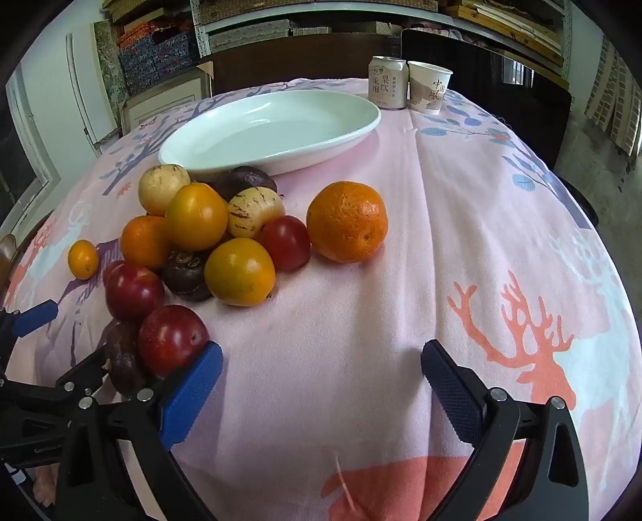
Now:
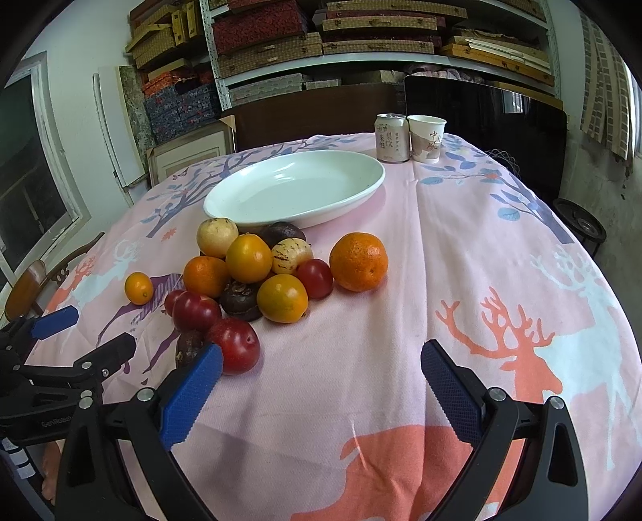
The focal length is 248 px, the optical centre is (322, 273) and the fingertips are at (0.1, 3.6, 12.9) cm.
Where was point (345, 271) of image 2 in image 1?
[329, 236]
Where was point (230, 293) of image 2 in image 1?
[173, 265]
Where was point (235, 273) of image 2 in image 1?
[176, 238]
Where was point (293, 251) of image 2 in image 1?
[257, 204]
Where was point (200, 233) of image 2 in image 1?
[141, 185]
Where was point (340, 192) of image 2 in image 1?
[324, 134]
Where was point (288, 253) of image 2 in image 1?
[249, 208]
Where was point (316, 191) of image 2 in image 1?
[295, 133]
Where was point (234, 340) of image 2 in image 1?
[173, 341]
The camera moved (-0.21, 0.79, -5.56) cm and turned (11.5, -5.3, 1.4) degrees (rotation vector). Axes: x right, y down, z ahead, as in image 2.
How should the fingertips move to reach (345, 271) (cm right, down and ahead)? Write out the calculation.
In image 1: (329, 236)
Lens distortion: small
Without the rotation = (329, 236) rotated by (-11.5, 5.3, -1.4) degrees = (352, 286)
Shift in y = 286 - 271 = 15 px
Pixels from centre = 286 - 273 = 13 px
Depth = (focal length × move down - pixels from centre × move ahead) / shift = (248 × 0.79 - 13 × (-5.56)) / 15 = (195.92 - (-72.28)) / 15 = 268.2 / 15 = 17.9 cm
Right of the camera = (x - centre x) × depth / focal length = (345 - 322) × 17.9 / 248 = 1.7 cm
Down from the camera = (y - centre y) × depth / focal length = (271 - 273) × 17.9 / 248 = -0.1 cm
Offset = (right, down, depth) - fingertips = (1.7, -0.1, 17.9) - (0.1, 3.6, 12.9) = (1.6, -3.7, 5.0) cm
Between the fingers? no
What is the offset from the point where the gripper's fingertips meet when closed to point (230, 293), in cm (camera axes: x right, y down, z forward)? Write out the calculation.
In image 1: (173, 265)
Lens distortion: too large to triangulate
Depth ≈ 19.1 cm
Right of the camera ≈ -7.5 cm
Down from the camera ≈ 1.6 cm
Offset = (right, down, depth) - fingertips = (-7.5, 1.6, 19.1) - (0.1, 3.6, 12.9) = (-7.6, -2.0, 6.2) cm
Between the fingers? no
